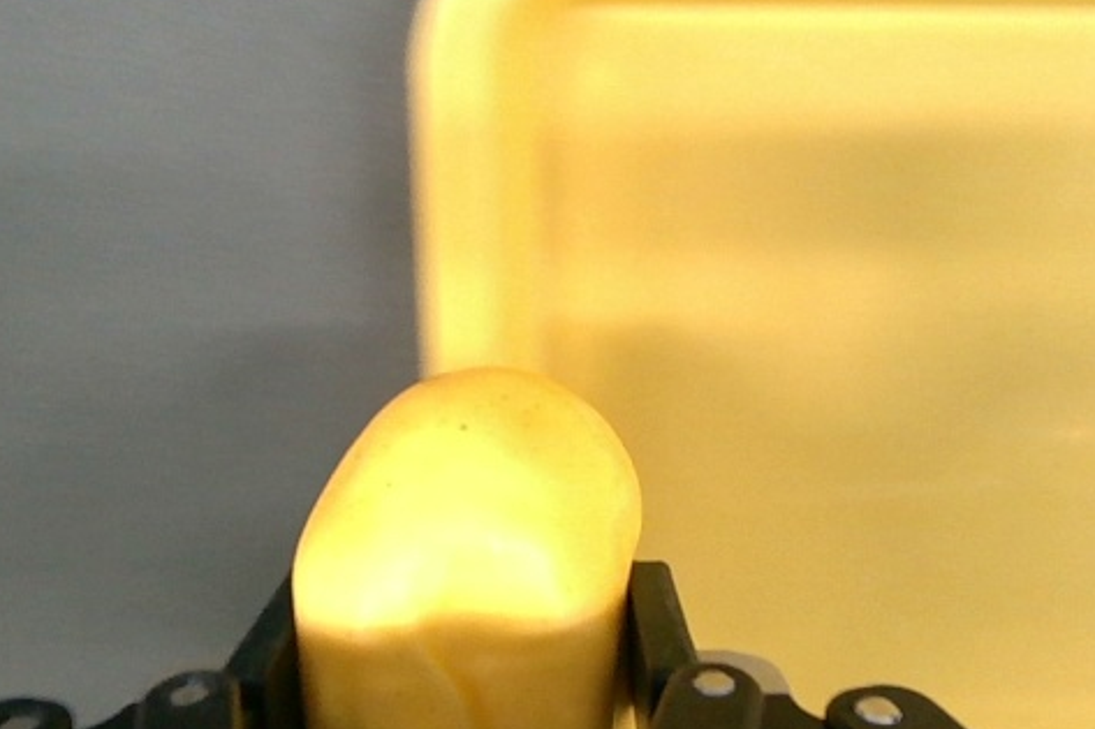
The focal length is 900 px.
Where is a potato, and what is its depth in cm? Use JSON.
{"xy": [466, 612], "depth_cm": 12.7}
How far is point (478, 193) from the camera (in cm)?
18.7
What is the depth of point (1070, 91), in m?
0.20
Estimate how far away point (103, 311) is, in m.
0.22
